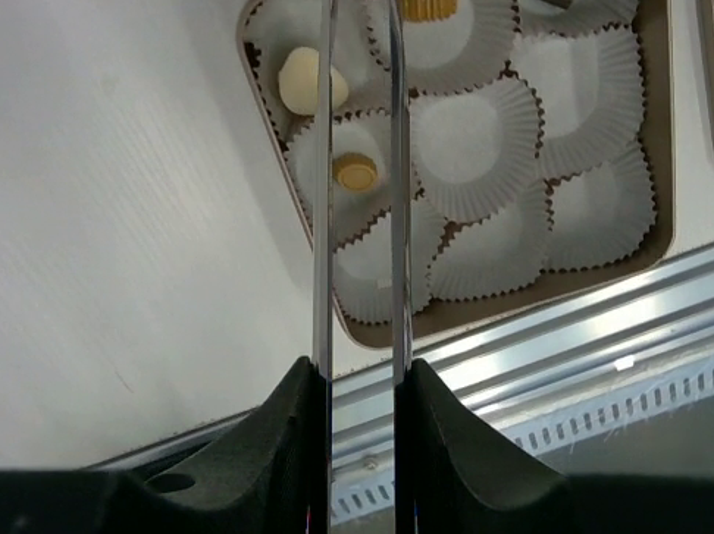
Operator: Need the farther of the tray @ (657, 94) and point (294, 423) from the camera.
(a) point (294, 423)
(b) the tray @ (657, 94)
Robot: b
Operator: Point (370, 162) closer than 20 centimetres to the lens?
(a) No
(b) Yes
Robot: a
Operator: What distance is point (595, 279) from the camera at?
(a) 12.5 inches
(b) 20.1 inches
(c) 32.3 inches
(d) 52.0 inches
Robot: a
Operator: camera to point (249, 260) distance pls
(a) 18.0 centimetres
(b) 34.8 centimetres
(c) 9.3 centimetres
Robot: b
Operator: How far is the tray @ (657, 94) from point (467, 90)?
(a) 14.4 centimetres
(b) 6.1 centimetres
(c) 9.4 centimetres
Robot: c
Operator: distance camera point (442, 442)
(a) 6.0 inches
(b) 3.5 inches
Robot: b
